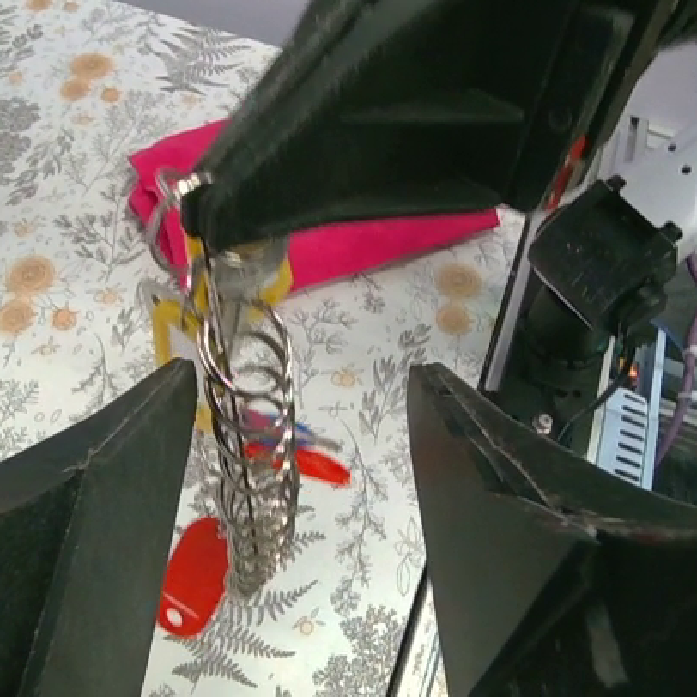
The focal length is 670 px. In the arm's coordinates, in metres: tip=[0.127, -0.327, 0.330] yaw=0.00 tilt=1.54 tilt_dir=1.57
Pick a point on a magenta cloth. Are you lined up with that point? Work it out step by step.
Magenta cloth: pixel (332, 251)
Spot straight below the gripper: (270, 650)
Gap right in the image ~ 0.039 m
Gap up in the image ~ 0.293 m
Image right, in the arm's axes = (cos(yaw), sin(yaw)) = (cos(0.00), sin(0.00)) = (1.000, 0.000)
Image up, in the arm's axes = (-sin(yaw), cos(yaw)) = (0.000, 1.000)
Move = gap right * image right + gap up * image up = 0.039 * (1.000, 0.000) + 0.293 * (0.000, 1.000) = (0.039, 0.293) m
Goal = tip + move = (0.127, -0.327) + (0.039, 0.293) = (0.166, -0.034) m
Distance to move = sqrt(0.039**2 + 0.293**2) = 0.296 m
Lined up (within 0.02 m)? 0.296 >= 0.02, so no
